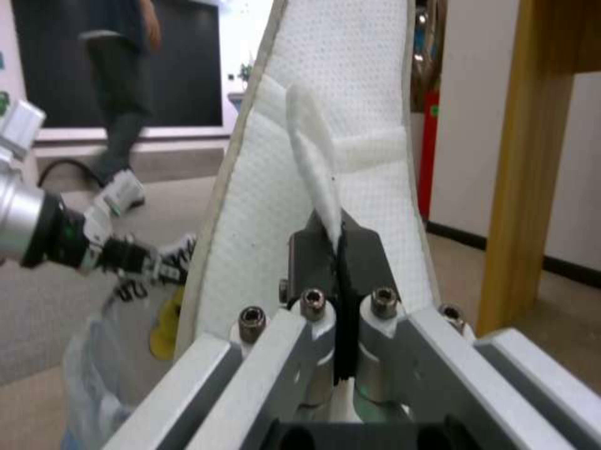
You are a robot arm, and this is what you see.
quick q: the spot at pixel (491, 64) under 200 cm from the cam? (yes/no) yes
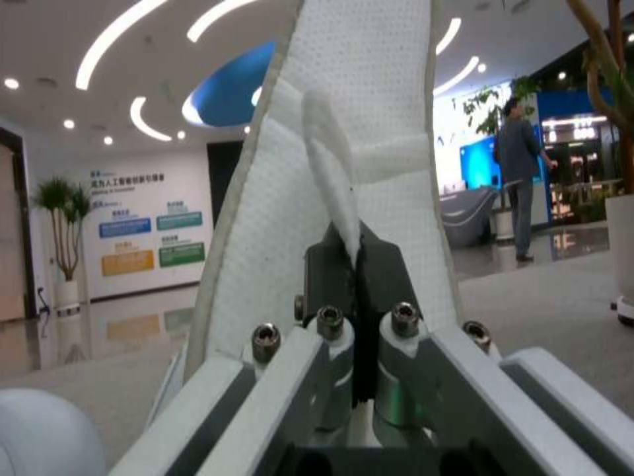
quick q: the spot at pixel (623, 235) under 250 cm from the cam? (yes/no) yes
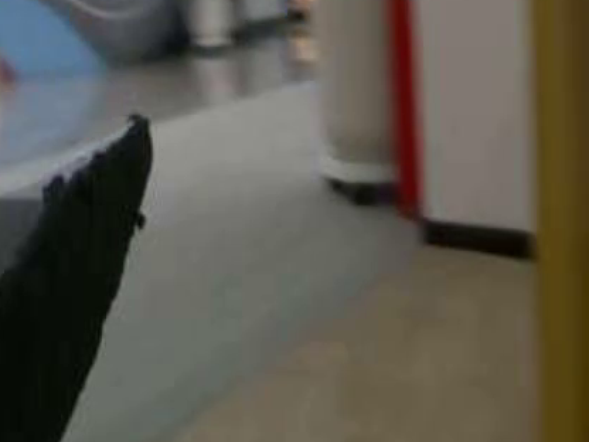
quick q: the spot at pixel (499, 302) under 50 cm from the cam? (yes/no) no
